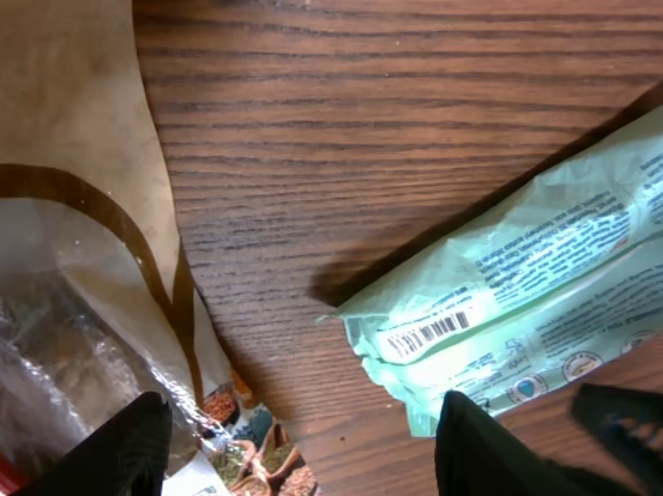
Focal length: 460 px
1. Please estimate the fingertips' distance from the brown bag near (0, 254).
1) 109 millimeters
2) 166 millimeters
3) 47 millimeters
4) 71 millimeters
4
